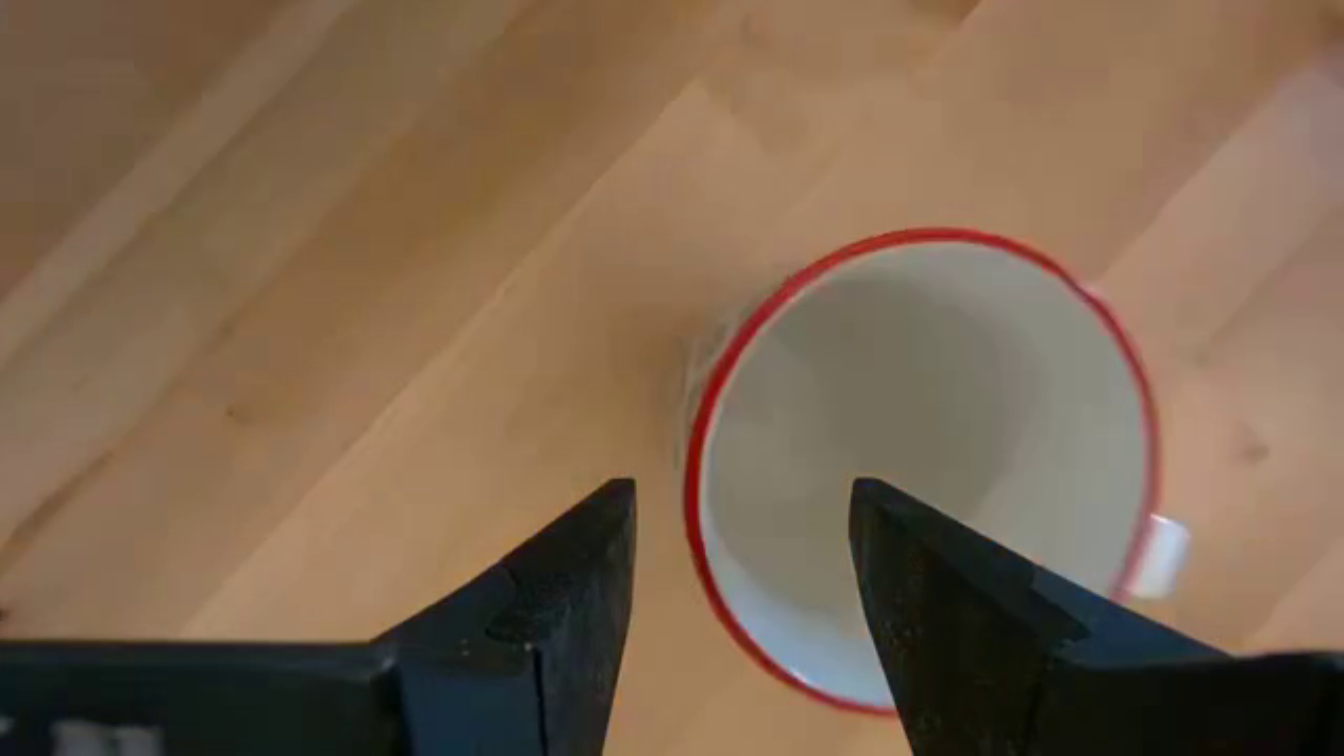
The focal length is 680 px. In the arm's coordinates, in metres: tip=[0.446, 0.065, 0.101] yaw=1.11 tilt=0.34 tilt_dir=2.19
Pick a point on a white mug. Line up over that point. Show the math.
White mug: at (847, 353)
Spot straight below the gripper: (655, 430)
Error right in the image ≈ 0.055 m
Error up in the image ≈ 0.024 m
Image right, in the arm's axes = (cos(yaw), sin(yaw)) = (cos(1.11), sin(1.11)) = (0.445, 0.896)
Image up, in the arm's axes = (-sin(yaw), cos(yaw)) = (-0.896, 0.445)
Move = error right * image right + error up * image up = 0.055 * (0.445, 0.896) + 0.024 * (-0.896, 0.445) = (0.003, 0.060) m
Goal = tip + move = (0.446, 0.065) + (0.003, 0.060) = (0.449, 0.125) m
Length of the move = sqrt(0.003^2 + 0.060^2) = 0.060 m
Lined up to begin with (within 0.02 m)? 0.060 >= 0.02, so no
